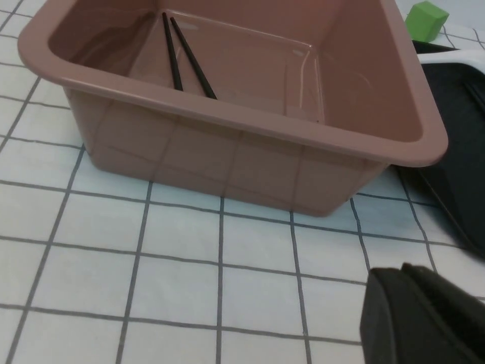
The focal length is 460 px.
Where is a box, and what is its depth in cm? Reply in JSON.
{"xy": [231, 116], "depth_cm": 22.0}
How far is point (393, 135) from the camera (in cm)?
28.0
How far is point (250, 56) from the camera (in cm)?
44.5
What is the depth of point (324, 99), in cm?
41.8
